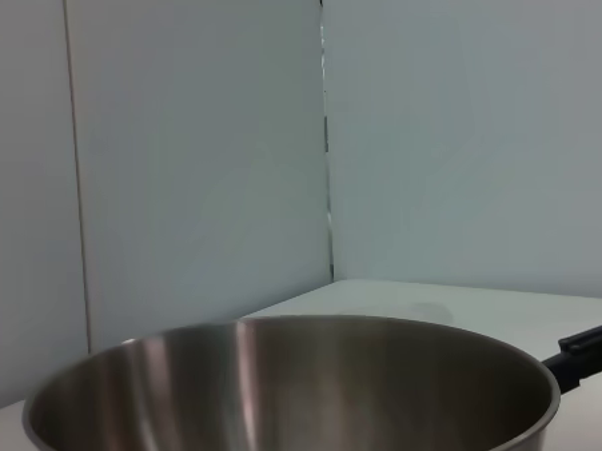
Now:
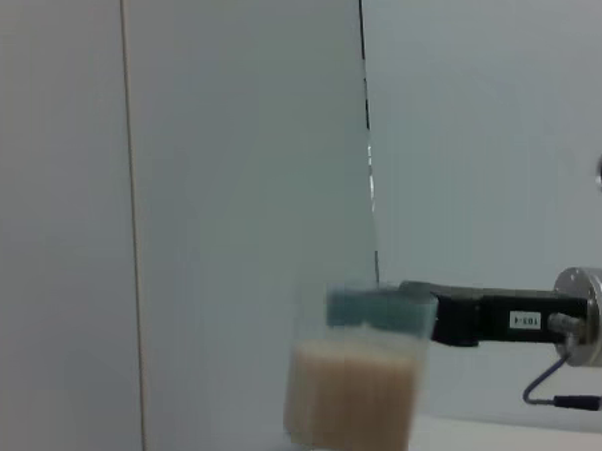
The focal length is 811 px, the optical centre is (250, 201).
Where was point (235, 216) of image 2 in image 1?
[180, 74]
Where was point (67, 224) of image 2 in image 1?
out of view
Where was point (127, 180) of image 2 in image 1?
[62, 28]
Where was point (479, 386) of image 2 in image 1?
[423, 249]
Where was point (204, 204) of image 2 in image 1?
[147, 59]
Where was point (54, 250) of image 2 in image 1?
out of view
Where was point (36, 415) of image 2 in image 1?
out of view
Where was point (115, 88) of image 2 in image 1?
out of view
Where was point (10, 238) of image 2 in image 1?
out of view
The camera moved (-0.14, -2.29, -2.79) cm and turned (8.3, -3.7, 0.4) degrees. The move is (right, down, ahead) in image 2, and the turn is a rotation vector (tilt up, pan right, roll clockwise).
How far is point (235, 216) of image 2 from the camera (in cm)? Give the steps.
Match in image 1: (180, 74)
Lens distortion: small
Without the rotation = (180, 74) rotated by (-8.3, 3.7, -0.4) degrees = (233, 193)
Disparity in y = 193 - 216 = -23 px
Pixels from centre = 193 - 201 = -8 px
Depth = (focal length * move down - pixels from centre * move ahead) / disparity = (811 * (-2.29) - (-8) * (-2.79)) / (-23) = (-1857.19 - 22.32) / (-23) = -1879.51 / (-23) = 81.7 cm
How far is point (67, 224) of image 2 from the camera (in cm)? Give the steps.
Match in image 1: out of view, so can't triangulate
Depth ≈ 64.8 cm
